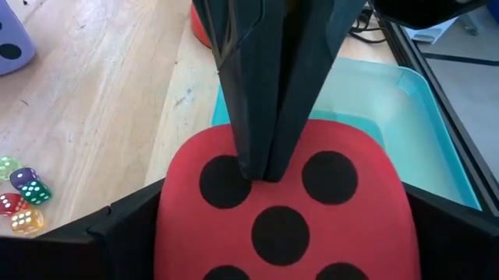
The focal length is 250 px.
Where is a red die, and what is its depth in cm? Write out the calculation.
Location: (12, 202)
Edges: (14, 193), (14, 212)
Apparent size = 212 - 193 = 19 px
True size ~ 1.7 cm
Distance from the camera = focal length * true size / apparent size = 250 * 1.7 / 19 = 22.4 cm
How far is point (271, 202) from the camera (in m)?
0.076
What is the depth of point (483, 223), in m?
0.062
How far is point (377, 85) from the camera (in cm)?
36.4
